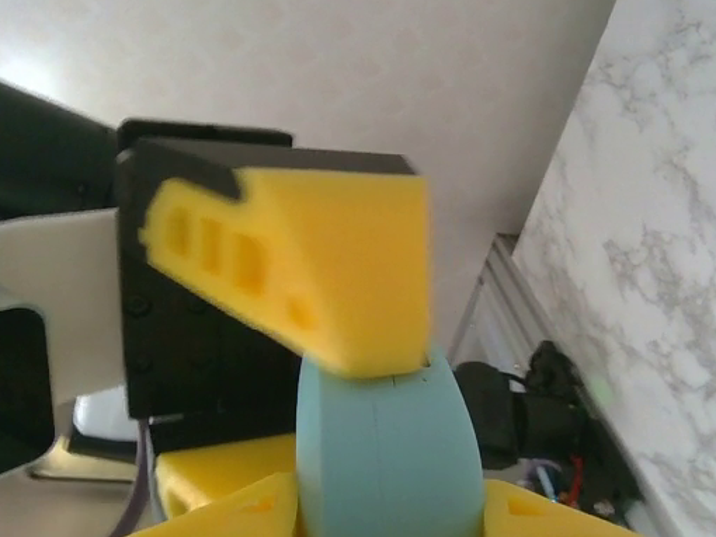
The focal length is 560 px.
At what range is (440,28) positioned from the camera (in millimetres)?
615

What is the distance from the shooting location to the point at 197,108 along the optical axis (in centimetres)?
63.0

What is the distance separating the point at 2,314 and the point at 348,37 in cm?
55.6

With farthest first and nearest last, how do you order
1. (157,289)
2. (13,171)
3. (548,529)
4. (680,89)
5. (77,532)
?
(77,532), (680,89), (13,171), (157,289), (548,529)

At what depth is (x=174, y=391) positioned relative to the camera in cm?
15.1

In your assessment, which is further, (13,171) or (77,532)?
(77,532)

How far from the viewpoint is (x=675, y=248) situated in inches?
16.66

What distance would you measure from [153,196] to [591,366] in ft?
1.586

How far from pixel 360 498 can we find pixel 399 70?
61.7 cm

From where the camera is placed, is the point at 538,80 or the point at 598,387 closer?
the point at 598,387

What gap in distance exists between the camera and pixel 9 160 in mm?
184

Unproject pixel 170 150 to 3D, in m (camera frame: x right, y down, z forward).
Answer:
(-0.035, -0.022, 0.106)

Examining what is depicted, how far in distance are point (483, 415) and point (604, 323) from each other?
145mm

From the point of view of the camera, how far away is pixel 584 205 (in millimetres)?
562

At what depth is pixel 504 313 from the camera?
2.305 ft

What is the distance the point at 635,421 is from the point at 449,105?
40.6 cm

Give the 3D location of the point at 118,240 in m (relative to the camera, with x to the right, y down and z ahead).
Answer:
(-0.061, -0.007, 0.144)

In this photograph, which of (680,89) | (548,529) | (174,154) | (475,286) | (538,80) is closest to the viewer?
(548,529)

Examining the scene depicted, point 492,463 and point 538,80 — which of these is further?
point 538,80

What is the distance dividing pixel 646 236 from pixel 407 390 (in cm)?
44.7

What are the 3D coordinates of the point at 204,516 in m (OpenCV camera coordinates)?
(-0.021, 0.034, 0.076)

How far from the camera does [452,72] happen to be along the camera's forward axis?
0.641m

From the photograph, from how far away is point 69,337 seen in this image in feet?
0.475
